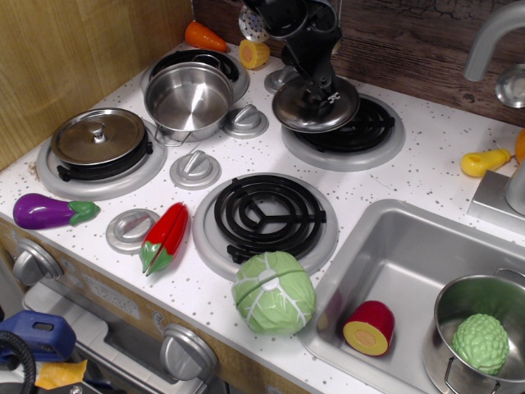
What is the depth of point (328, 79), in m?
0.442
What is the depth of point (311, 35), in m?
0.437
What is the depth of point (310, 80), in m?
0.467
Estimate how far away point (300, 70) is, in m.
0.509
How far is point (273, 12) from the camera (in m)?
0.407
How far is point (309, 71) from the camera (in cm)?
45.3
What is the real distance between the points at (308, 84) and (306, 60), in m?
0.023
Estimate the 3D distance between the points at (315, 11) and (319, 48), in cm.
4.1
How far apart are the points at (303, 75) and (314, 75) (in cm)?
6.9
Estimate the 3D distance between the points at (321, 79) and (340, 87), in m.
0.057
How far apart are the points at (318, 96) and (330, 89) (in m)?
0.037
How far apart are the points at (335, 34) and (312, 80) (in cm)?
4.6
